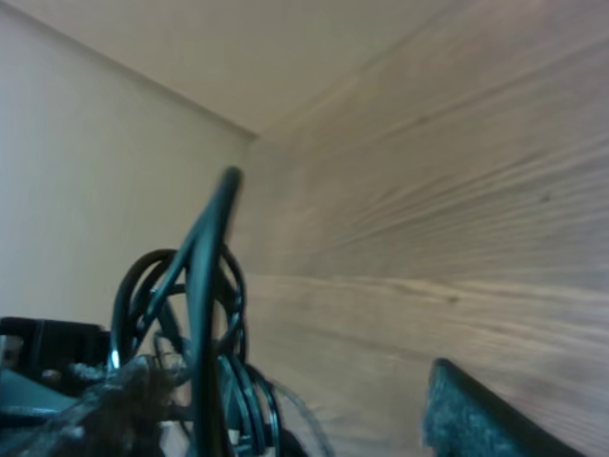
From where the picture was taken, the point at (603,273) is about 294 millimeters away.
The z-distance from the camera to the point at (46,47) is 940 millimeters.
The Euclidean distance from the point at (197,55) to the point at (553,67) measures 656 millimeters.
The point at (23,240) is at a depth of 885 millimeters.
